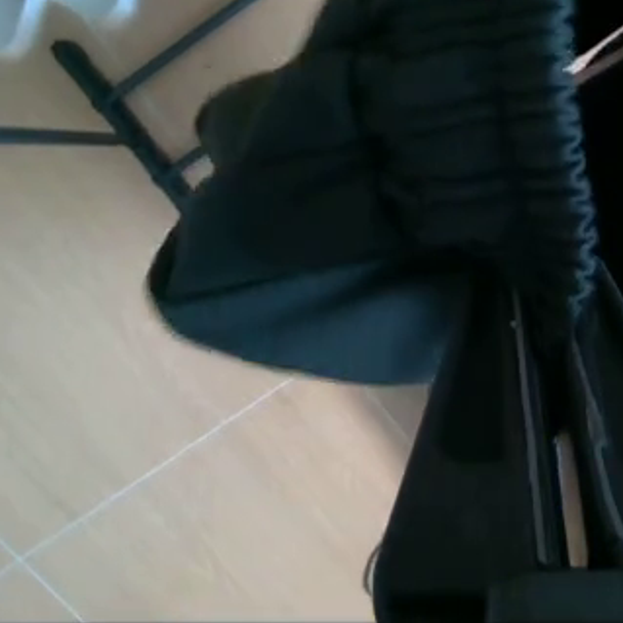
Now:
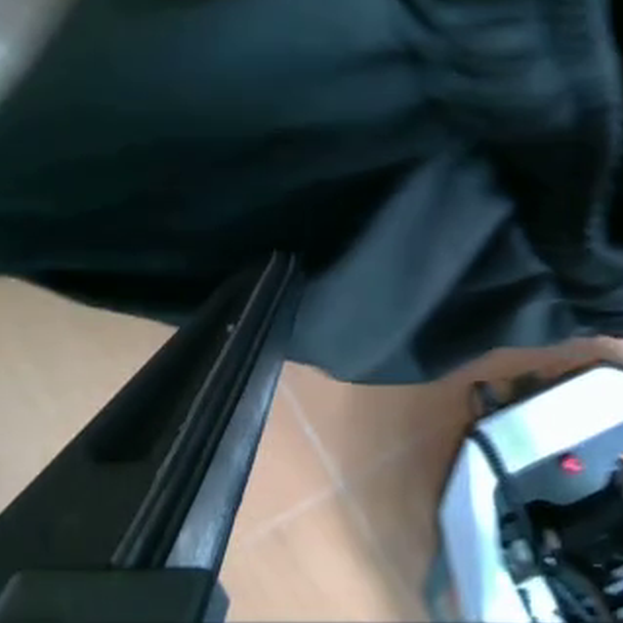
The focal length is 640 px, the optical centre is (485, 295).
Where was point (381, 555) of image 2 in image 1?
[385, 415]
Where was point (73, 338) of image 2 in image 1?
[51, 229]
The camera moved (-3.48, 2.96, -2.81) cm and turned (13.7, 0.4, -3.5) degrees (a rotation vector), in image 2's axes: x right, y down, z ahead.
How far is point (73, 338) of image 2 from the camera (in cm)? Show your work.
Match in image 1: (51, 229)
Lens distortion: small
With the camera's turn undone = (51, 229) rotated by (-13.7, -0.4, 3.5) degrees = (45, 356)
Shift in x = 45 − 73 = -28 px
Pixels from centre = 45 − 485 = -440 px
Depth = (focal length × move right − pixels from centre × move ahead) ÷ shift = (640 × (-3.48) − (-440) × (-2.81)) ÷ (-28) = (-2227.2 − 1236.4) ÷ (-28) = -3463.6 ÷ (-28) = 123.7 cm
